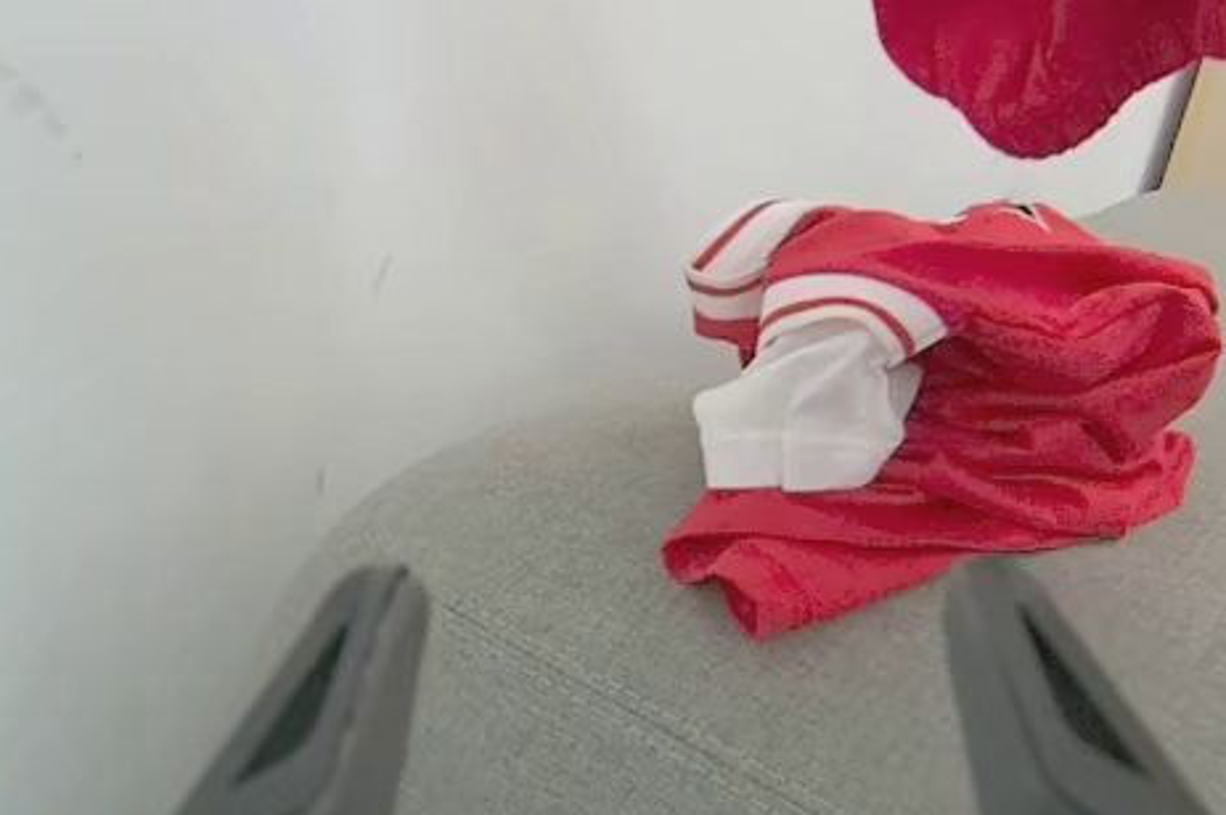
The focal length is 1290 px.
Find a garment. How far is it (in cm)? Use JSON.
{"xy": [978, 353], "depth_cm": 41.5}
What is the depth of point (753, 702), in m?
0.359
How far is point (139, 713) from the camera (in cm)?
56.2
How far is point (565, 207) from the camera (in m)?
0.674
